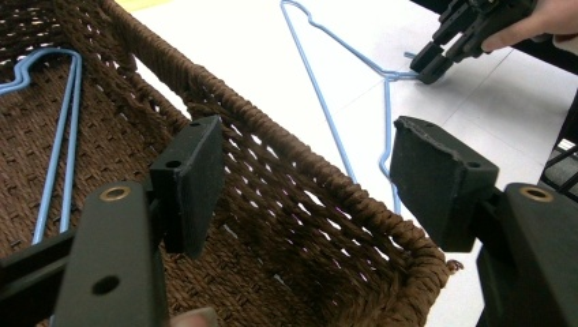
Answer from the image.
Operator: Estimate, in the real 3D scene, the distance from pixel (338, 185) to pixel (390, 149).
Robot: roughly 8.1 inches
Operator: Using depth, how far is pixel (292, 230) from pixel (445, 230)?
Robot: roughly 3.4 inches
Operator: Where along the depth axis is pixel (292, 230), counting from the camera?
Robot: roughly 6.2 inches
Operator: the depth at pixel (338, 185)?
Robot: roughly 4.7 inches
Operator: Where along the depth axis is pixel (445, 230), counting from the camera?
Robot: roughly 3.3 inches
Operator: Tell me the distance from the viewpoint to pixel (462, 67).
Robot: roughly 16.7 inches
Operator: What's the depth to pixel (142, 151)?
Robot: roughly 9.9 inches
